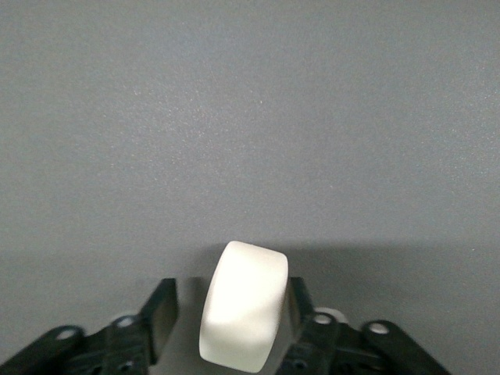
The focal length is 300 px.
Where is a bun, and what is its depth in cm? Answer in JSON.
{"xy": [244, 305], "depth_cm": 13.2}
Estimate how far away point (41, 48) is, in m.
0.180
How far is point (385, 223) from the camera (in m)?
0.174
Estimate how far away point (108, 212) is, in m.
0.177
